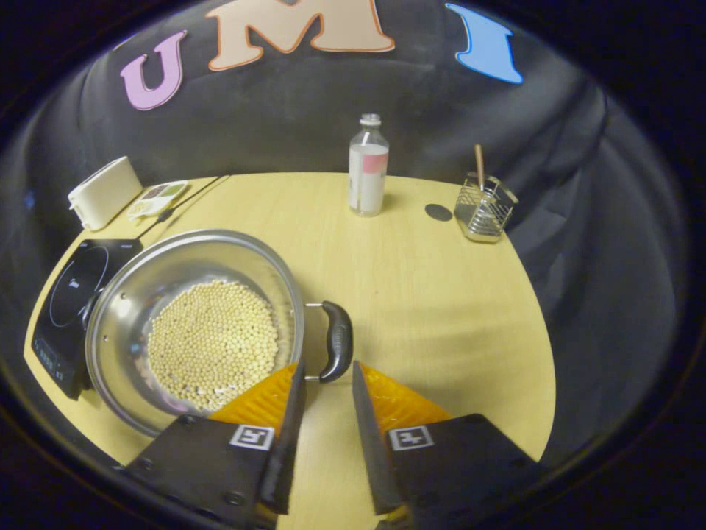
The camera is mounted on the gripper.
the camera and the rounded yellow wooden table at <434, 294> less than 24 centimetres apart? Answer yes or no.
No.
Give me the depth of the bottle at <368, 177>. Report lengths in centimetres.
Approximately 34.3 centimetres.
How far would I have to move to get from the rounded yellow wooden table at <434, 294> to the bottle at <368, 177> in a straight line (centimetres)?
Approximately 21.9 centimetres.
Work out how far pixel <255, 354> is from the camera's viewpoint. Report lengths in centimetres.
Approximately 22.5 centimetres.
